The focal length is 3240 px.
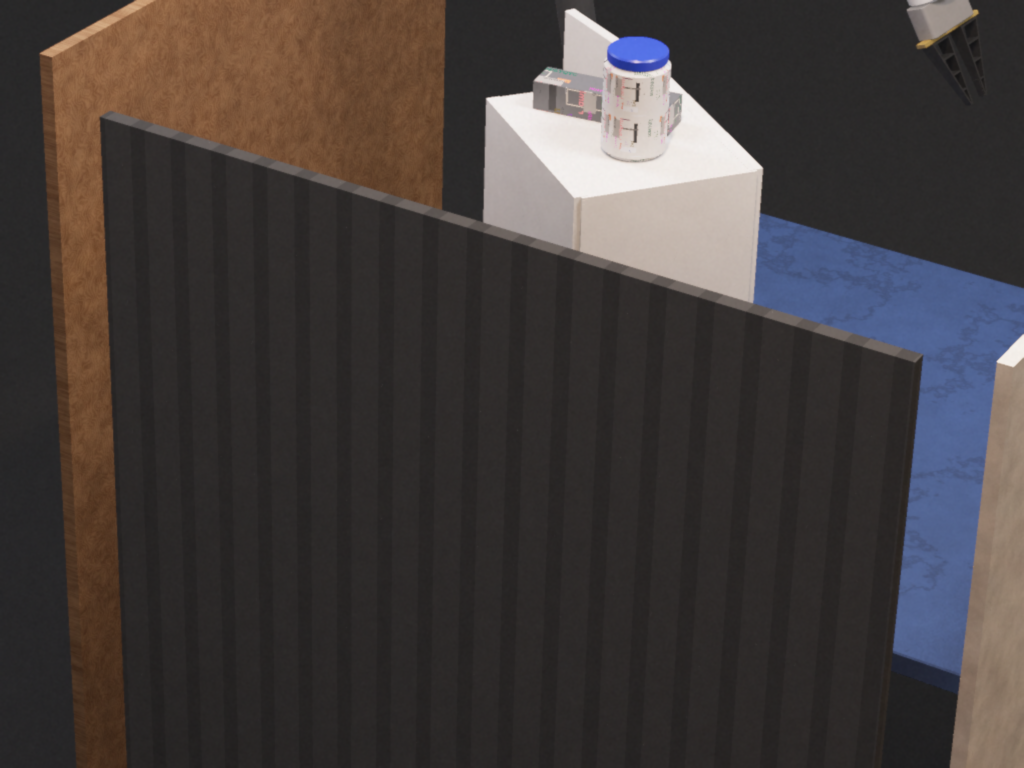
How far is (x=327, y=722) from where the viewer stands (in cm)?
396.8

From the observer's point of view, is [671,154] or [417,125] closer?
[671,154]

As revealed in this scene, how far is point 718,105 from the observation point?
7.113 metres

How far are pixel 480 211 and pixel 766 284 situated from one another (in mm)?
2063

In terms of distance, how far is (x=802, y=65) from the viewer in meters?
7.308

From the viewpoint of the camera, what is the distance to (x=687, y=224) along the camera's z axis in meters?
3.918

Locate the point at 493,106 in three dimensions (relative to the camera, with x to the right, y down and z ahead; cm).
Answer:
(-2.3, -34.8, 405.6)

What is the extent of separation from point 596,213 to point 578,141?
5.90 inches

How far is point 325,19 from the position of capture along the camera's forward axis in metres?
4.691

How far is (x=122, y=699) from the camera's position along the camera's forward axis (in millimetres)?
4733

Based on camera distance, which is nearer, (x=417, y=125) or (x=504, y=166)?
(x=504, y=166)

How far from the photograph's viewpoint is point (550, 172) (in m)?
3.904

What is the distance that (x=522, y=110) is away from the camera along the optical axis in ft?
13.283

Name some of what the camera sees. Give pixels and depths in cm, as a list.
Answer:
- jar (635, 99): 388.3 cm

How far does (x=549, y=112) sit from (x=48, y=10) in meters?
3.634

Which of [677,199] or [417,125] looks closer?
[677,199]

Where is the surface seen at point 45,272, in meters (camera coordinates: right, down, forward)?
(-0.917, -0.219, 6.364)

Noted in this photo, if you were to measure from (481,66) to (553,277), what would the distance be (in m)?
3.821
